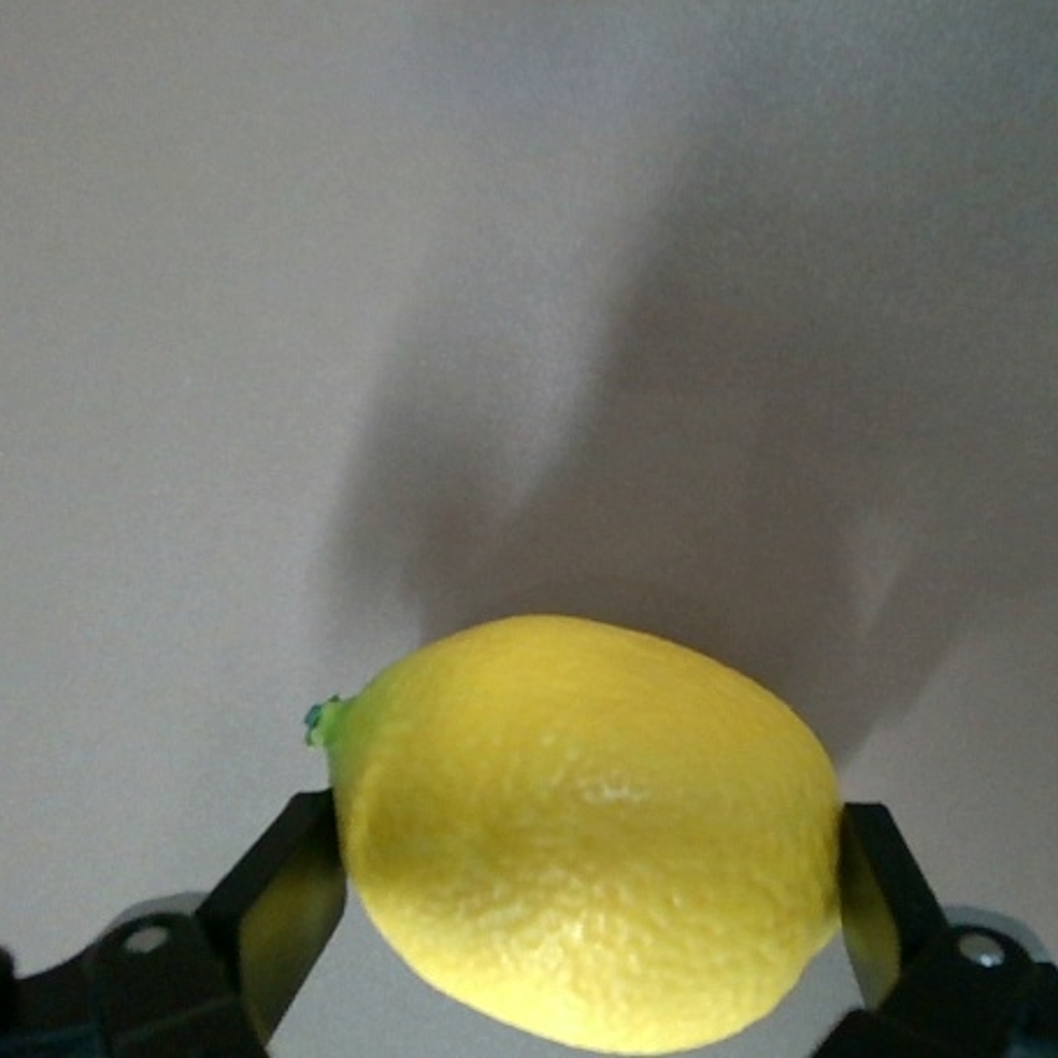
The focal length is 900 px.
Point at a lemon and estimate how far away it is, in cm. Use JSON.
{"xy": [587, 824], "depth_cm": 12.3}
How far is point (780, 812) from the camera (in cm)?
13.2
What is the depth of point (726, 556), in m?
0.171
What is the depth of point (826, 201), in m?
0.156
